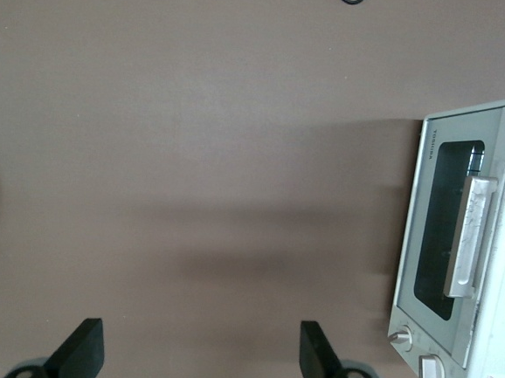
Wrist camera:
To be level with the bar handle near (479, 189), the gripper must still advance 0.20 metres.
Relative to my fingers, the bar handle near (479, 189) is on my right.
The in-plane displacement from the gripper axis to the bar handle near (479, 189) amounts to 0.27 metres right and 0.04 metres up.
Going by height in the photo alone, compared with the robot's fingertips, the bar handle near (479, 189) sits higher.
